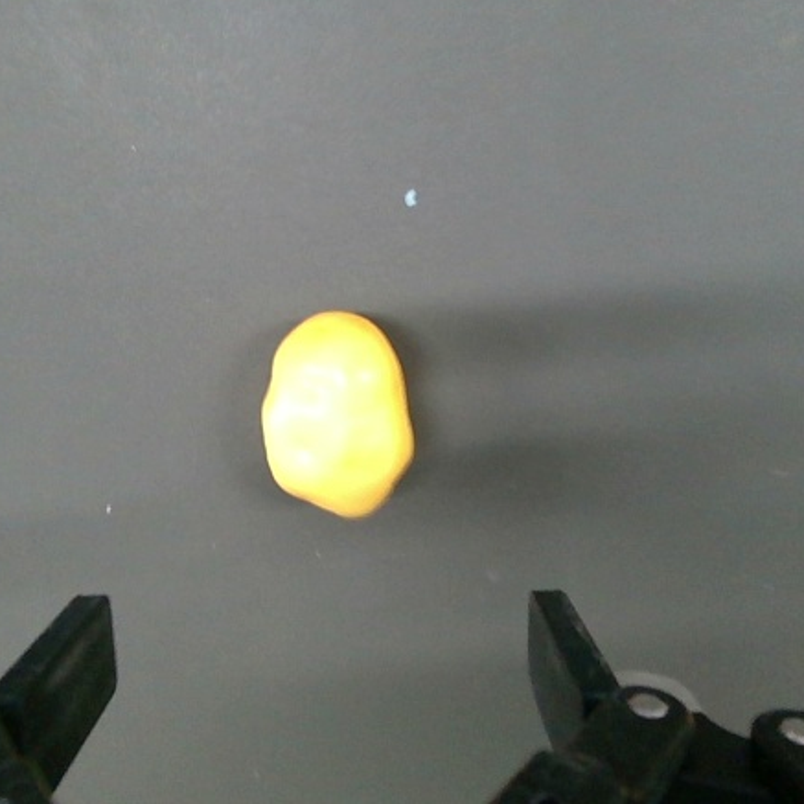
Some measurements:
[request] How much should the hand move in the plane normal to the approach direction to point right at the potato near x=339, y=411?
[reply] 0.1 in left, then 1.3 in up
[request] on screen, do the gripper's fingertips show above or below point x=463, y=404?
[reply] below
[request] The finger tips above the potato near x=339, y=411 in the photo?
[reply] no
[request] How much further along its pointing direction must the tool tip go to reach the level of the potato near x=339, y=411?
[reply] 5.6 in
